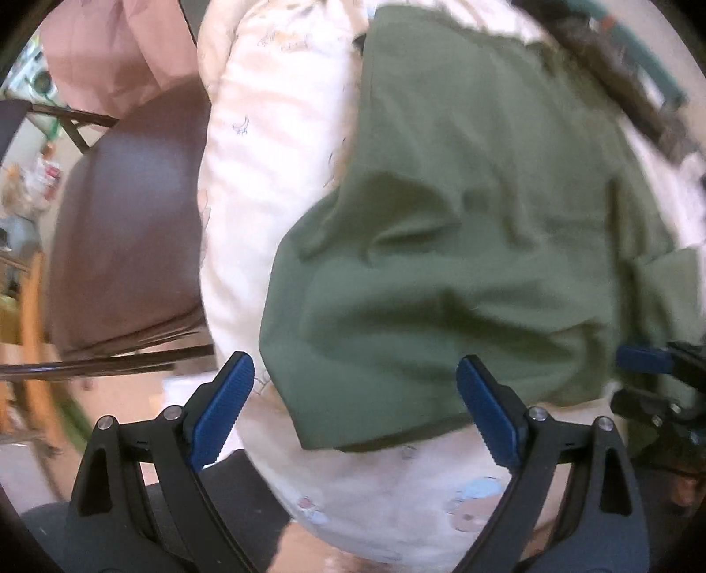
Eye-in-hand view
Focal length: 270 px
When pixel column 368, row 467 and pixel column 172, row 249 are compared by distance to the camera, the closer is pixel column 368, row 467.
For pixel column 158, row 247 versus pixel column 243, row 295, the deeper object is pixel column 158, row 247.
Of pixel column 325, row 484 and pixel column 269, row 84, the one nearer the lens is pixel column 325, row 484.
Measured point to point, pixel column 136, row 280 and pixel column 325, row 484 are 26.7 cm apart.
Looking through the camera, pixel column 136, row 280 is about 22.3 cm away.
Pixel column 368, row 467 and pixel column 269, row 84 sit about 31.7 cm from each other.
